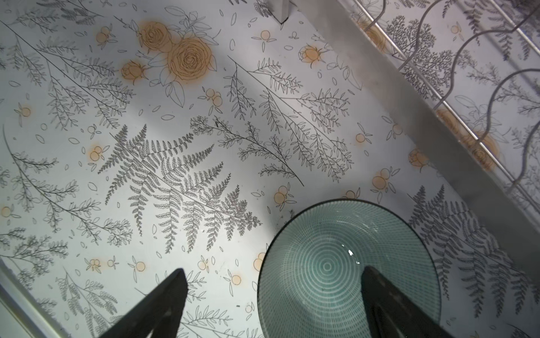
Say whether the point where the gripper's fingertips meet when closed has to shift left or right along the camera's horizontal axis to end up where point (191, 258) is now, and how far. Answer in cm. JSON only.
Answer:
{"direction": "left", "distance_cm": 7.5}

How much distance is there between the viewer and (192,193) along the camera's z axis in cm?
17.7

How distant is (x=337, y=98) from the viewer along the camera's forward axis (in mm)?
183

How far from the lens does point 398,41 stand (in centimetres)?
18.7

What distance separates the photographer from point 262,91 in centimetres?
18.4

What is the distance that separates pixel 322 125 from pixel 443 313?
7.60 inches

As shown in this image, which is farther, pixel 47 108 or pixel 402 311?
pixel 47 108

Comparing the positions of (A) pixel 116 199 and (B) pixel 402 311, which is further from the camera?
(A) pixel 116 199

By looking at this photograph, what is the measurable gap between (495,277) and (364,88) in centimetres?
20.2

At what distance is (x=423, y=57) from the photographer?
0.186 metres

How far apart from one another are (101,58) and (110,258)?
0.179 m

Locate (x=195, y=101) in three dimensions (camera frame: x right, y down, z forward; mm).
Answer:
(-75, -62, 183)

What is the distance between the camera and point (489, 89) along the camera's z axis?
185 millimetres

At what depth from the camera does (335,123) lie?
0.182 meters

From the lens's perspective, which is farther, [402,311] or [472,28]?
[472,28]

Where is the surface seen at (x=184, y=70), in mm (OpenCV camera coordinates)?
(-86, -91, 185)

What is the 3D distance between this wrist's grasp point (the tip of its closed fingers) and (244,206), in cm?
8.8

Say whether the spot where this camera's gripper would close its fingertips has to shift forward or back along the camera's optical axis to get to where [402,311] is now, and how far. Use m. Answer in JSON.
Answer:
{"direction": "back", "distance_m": 0.027}

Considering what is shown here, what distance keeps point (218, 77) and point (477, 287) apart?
303 millimetres

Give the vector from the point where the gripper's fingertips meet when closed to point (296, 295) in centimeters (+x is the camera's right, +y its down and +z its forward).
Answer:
(2.0, 4.7, 6.3)

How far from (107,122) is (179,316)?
0.182 metres

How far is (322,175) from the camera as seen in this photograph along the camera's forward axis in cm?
17.9

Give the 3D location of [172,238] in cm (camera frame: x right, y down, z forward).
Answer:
(-9.2, 5.9, 17.4)

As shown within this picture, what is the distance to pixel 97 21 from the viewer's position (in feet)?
0.614
